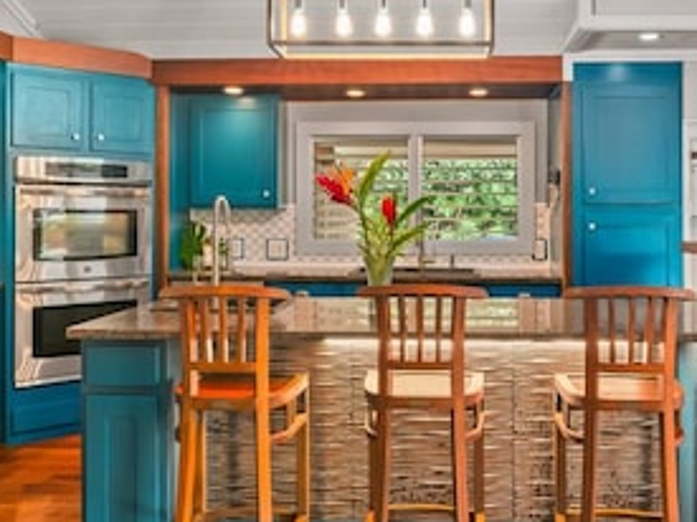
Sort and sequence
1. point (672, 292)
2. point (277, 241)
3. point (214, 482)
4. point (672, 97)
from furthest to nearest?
point (277, 241), point (672, 97), point (214, 482), point (672, 292)

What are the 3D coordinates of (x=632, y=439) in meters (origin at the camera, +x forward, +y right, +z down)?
(3.19, 1.02, 0.64)

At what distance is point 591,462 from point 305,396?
103 centimetres

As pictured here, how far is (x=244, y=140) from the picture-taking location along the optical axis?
19.4 ft

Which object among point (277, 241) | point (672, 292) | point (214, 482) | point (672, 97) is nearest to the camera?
point (672, 292)

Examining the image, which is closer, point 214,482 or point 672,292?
point 672,292

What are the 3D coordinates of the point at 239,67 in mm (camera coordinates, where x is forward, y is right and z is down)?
(5734, -665, -1206)

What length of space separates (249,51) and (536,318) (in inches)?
127

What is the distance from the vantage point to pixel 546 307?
362 cm

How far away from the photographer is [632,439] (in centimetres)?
319

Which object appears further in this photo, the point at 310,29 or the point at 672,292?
the point at 310,29

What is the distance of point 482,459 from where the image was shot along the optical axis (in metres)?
3.10

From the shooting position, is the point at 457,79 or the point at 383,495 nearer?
the point at 383,495

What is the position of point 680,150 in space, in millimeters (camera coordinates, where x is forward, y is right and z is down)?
(5213, 1958, -650)

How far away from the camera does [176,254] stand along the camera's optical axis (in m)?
5.96

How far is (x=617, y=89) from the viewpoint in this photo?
5.29 metres

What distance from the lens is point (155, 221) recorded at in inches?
227

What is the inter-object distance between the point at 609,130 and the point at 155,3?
2.81 meters

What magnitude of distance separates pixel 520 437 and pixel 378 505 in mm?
781

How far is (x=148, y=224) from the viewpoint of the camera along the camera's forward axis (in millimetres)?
5615

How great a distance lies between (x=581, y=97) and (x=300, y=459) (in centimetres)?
313

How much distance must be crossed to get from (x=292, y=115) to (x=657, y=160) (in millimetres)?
2478

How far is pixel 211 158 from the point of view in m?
5.94
